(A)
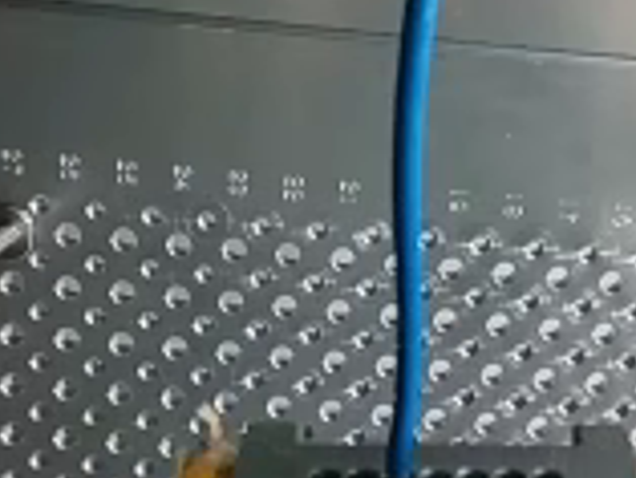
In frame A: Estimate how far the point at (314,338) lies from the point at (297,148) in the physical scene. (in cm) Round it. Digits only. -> 7
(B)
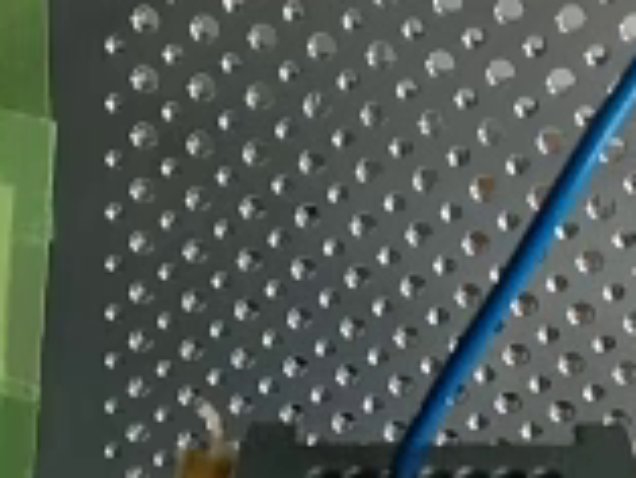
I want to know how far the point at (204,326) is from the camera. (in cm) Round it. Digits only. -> 46
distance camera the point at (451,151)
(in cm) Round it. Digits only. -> 41
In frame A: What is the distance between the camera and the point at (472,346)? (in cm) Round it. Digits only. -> 45
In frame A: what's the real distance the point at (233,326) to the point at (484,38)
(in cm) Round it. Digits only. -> 14
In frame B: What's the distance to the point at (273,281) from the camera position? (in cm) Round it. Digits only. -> 44
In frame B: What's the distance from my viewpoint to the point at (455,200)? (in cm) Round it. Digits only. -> 42
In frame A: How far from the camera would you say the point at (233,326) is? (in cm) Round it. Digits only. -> 46
